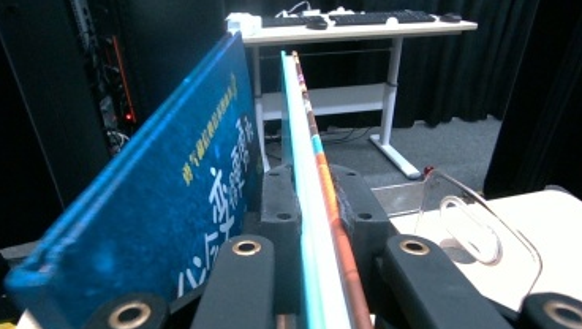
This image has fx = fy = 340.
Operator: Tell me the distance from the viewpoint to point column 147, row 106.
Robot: 1.823 m
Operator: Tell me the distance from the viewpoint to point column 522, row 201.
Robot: 0.562 m
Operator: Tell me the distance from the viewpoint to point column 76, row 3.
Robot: 1.488 m
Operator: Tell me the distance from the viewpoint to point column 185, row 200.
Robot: 0.122 m
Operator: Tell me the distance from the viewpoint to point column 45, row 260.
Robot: 0.061 m
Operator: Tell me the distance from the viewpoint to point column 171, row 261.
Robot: 0.107 m
